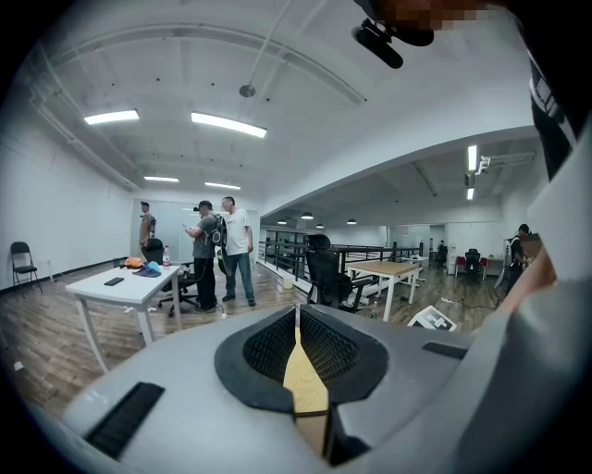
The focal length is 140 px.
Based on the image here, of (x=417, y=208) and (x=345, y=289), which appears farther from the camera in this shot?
(x=417, y=208)

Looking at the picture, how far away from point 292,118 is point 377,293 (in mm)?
4218

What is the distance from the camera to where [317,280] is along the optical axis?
1.481 meters

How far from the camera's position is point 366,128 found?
1710 mm

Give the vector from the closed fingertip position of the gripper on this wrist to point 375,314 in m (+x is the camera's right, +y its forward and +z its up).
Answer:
(1.027, 1.491, -0.981)

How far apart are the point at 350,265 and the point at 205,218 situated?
7.671 feet

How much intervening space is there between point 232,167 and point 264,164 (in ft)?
4.015

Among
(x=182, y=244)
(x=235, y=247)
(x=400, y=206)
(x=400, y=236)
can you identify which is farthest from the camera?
(x=400, y=236)

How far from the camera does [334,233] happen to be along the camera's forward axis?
6.948 metres

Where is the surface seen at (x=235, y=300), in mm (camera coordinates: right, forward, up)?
(-1111, 2247, -1124)

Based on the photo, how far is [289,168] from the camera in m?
3.854

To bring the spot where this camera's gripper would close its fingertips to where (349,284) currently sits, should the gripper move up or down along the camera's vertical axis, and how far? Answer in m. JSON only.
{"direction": "down", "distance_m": 0.432}

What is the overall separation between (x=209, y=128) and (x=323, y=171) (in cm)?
298.0

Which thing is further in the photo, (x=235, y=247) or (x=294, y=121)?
(x=294, y=121)

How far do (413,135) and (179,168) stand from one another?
662.5cm

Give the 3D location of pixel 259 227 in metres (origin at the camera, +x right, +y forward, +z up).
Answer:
(-1.698, 6.040, 0.445)

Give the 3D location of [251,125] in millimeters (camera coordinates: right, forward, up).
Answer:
(-731, 1786, 1753)

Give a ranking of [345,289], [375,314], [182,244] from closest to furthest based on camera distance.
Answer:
[345,289], [375,314], [182,244]

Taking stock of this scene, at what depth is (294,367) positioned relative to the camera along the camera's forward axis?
1.181ft

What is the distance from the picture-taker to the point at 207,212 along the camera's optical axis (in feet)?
6.168

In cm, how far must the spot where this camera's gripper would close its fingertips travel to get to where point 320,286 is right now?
132.1

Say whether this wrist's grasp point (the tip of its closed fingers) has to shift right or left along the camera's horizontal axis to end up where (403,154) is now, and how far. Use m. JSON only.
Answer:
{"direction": "right", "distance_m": 1.268}

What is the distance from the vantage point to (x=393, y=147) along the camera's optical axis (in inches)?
55.35

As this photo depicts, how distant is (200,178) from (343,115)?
553.1 centimetres

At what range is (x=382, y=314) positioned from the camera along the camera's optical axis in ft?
6.174

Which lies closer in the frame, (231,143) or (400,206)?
(231,143)

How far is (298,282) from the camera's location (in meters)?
3.253
